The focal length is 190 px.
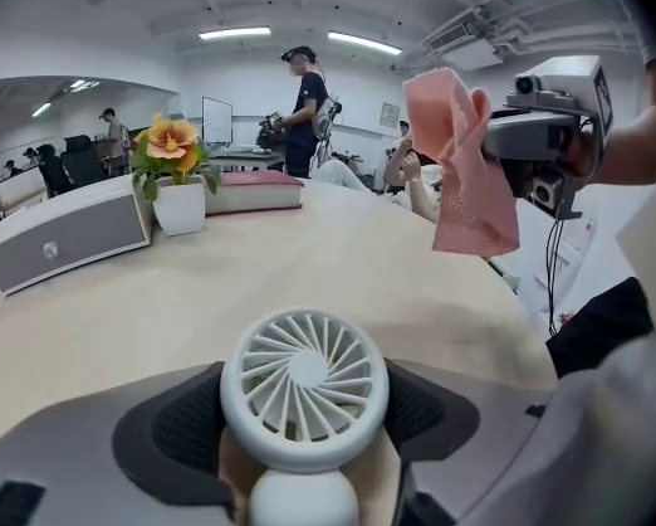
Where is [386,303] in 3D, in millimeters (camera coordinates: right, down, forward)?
(55, 38, 175)

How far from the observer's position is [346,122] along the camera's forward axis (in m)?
3.886

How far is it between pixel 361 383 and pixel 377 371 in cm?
1.1

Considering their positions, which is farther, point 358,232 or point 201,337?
point 358,232

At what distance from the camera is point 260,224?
0.278 meters

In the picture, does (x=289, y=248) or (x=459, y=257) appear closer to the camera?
(x=289, y=248)

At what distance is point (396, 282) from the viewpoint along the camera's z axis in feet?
0.688

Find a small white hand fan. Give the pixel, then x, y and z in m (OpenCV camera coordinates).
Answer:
[306,389], at (-0.010, 0.068, 0.090)

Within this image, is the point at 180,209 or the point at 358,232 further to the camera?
the point at 358,232

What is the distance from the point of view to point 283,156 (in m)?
1.784

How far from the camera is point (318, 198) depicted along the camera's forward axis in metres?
0.481

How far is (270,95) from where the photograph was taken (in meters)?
3.329

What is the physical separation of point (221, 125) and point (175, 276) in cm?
475.9

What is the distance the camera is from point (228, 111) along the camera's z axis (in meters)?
3.232

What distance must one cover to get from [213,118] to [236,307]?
457.5cm

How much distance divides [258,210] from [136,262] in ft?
0.721

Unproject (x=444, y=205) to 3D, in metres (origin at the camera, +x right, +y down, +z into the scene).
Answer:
(0.084, -0.041, 0.126)

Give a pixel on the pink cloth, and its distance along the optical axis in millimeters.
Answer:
(458, 157), 85 millimeters

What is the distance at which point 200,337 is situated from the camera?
0.105m

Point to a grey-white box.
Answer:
(64, 235)
